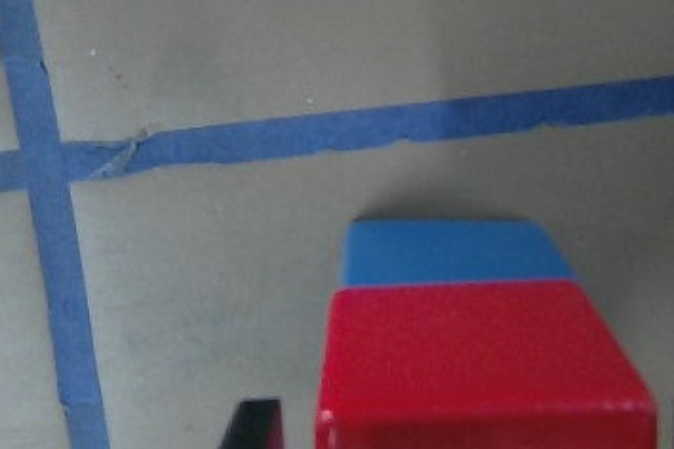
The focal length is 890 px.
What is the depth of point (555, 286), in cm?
17.5
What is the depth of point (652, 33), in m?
0.216
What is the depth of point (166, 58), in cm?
21.2
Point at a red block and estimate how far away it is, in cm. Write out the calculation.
Position in the image: (486, 425)
Endpoints: (317, 427), (655, 427)
Span in pixels = 655 - 317 = 338 px
Actual span ≈ 4.8 cm
Depth = focal length × actual span / span in pixels = 890 × 4.8 / 338 = 12.6 cm
